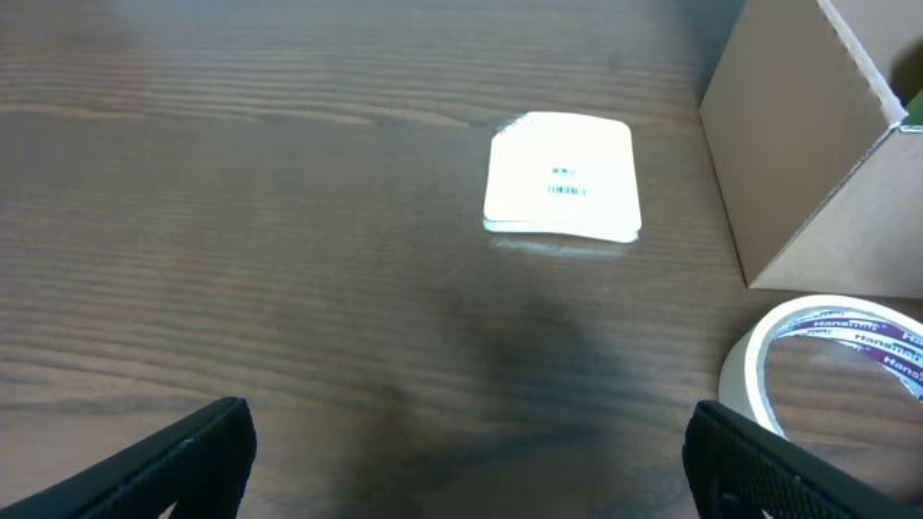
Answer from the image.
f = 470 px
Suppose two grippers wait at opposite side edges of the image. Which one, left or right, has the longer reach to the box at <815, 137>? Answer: left
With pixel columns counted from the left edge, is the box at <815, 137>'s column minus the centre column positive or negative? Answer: positive
